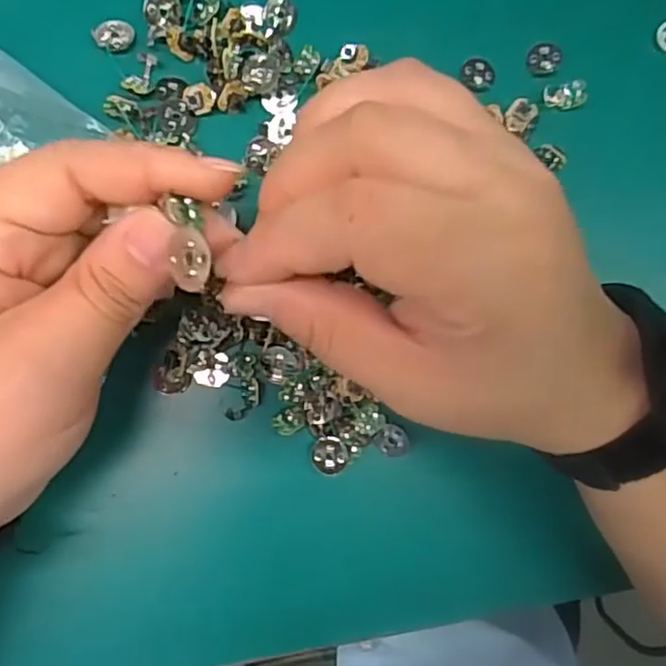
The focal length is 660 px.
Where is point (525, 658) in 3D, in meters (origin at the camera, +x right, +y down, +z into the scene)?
(0.093, 0.158, 0.316)

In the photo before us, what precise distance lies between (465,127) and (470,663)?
10.21 inches

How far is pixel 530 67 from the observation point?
0.986ft

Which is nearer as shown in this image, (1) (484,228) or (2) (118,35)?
(1) (484,228)

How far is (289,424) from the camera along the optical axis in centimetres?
26.4

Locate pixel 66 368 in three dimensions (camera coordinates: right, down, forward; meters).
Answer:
(-0.066, 0.009, 0.161)

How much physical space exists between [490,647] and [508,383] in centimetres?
21.9

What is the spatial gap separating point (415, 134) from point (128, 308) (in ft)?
0.279

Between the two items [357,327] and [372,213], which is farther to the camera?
[357,327]

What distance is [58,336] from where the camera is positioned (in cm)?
16.1

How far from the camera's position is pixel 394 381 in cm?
17.3

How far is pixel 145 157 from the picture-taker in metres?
0.165

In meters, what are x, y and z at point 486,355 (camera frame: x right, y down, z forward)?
(0.037, 0.006, 0.159)

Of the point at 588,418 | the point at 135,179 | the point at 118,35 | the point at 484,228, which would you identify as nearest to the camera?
the point at 484,228

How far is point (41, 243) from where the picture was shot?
0.166 m

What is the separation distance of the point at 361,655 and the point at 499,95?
0.864 ft

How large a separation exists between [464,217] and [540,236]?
0.019 meters

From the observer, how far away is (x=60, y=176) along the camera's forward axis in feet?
0.533

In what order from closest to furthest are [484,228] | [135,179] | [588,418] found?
[484,228] → [135,179] → [588,418]

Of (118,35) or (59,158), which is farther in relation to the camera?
(118,35)

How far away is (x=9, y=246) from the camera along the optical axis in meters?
0.159

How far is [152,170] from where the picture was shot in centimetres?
16.6
